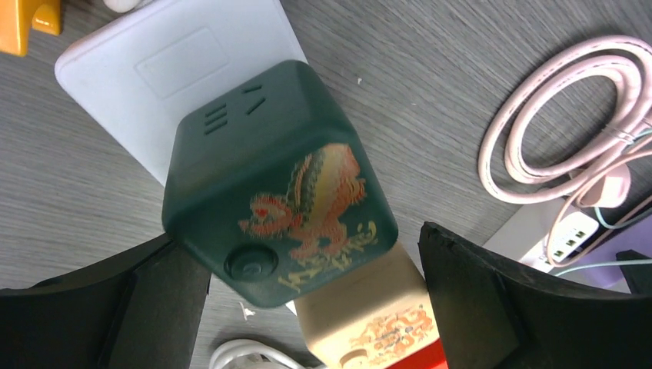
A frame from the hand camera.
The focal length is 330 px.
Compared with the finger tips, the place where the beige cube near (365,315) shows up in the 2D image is lower.
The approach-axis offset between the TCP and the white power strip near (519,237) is 5.4 centimeters.
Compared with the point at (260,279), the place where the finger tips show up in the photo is higher.
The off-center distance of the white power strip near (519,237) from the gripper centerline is 15.7 centimeters right.
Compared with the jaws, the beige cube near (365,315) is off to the right.
